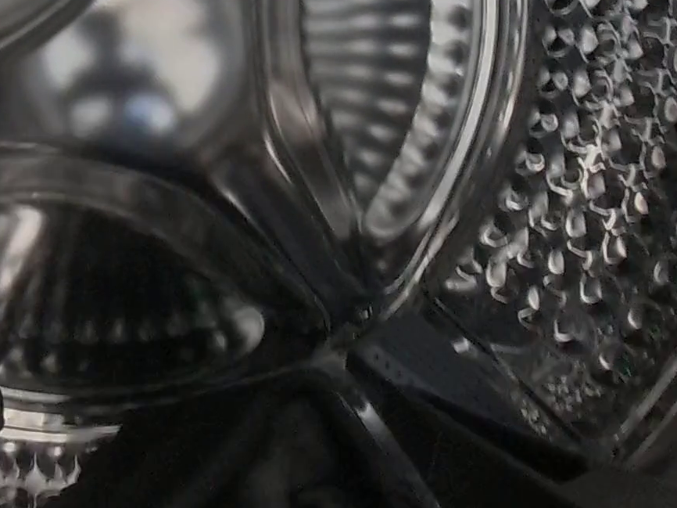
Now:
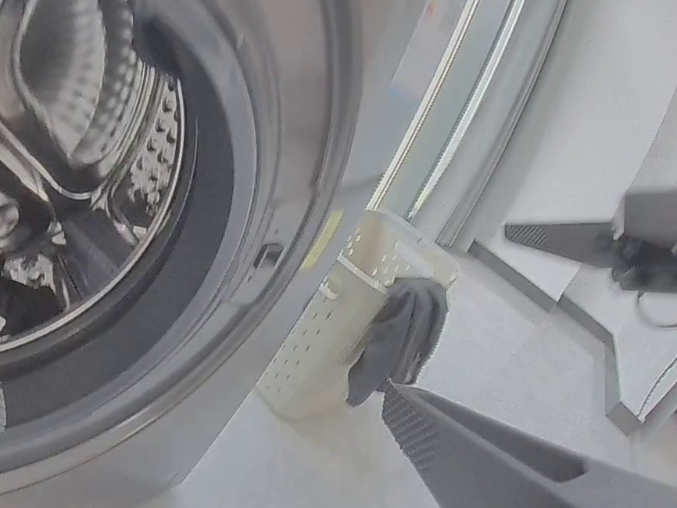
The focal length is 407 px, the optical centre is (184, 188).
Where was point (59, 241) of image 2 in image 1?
[338, 369]
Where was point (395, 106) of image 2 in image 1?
out of view
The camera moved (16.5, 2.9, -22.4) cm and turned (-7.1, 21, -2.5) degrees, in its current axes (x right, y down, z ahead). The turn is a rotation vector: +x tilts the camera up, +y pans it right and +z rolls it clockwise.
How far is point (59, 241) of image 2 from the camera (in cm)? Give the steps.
In image 1: (338, 369)
Lens distortion: too large to triangulate
Depth ≈ 53.2 cm
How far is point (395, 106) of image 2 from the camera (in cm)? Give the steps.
In image 1: out of view, so can't triangulate
Depth ≈ 27.1 cm
